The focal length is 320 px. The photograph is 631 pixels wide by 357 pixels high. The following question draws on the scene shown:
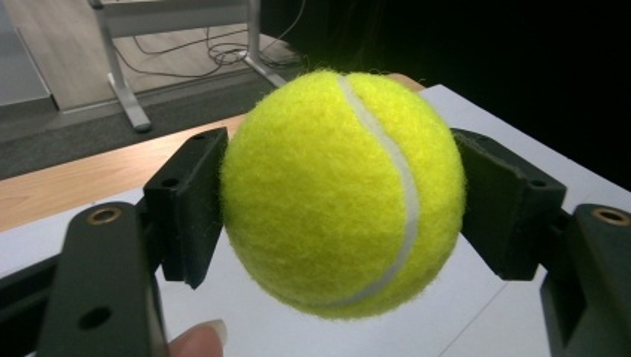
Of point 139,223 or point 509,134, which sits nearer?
point 139,223

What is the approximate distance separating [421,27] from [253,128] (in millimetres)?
1560

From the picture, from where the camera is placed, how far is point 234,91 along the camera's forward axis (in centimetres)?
185.7

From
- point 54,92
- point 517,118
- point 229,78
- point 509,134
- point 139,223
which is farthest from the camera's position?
point 229,78

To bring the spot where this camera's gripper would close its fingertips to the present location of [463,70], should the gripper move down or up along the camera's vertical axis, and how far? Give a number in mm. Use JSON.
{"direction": "up", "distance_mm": 436}

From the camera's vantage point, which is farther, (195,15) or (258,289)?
(195,15)

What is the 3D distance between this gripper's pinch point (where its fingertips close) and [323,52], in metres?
1.982

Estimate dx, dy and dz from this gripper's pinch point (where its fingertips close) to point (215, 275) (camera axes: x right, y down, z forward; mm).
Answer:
(-92, 89, 171)

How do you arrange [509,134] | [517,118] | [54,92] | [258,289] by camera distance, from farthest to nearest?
[54,92] → [517,118] → [509,134] → [258,289]

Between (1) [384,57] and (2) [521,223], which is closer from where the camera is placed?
(2) [521,223]

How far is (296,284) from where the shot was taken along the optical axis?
0.273ft

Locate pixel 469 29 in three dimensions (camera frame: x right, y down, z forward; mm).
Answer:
(595, -579, 1240)

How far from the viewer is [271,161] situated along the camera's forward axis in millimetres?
80

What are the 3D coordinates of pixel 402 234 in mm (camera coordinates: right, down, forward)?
(21, 13, 77)

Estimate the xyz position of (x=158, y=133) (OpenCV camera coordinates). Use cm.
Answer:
(-72.3, -21.1, 148.2)

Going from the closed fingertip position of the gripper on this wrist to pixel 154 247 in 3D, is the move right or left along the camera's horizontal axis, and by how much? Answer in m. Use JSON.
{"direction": "left", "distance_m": 0.043}

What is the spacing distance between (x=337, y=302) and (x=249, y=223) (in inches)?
1.20

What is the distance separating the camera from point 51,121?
1460mm

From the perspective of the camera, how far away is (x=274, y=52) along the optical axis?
229.1 cm

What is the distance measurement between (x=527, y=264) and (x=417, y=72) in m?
1.590

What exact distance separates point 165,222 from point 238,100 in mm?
1813

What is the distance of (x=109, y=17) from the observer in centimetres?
140.8

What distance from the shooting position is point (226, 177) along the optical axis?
0.302ft

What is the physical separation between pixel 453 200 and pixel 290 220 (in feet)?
0.139

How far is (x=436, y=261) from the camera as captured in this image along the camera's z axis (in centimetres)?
8.4

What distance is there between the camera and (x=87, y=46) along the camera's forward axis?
1.998 metres

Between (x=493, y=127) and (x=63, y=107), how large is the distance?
5.952 ft
